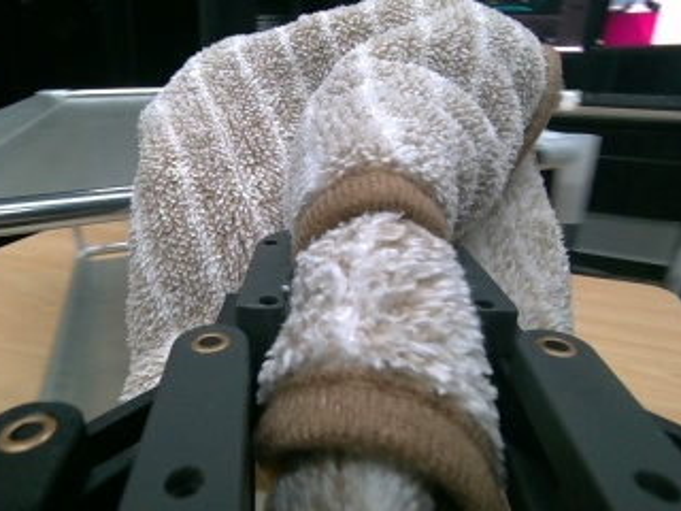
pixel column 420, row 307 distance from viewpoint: 6.8 cm.
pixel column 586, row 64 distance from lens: 149.8 cm.
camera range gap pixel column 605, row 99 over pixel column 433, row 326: 119.9 cm.
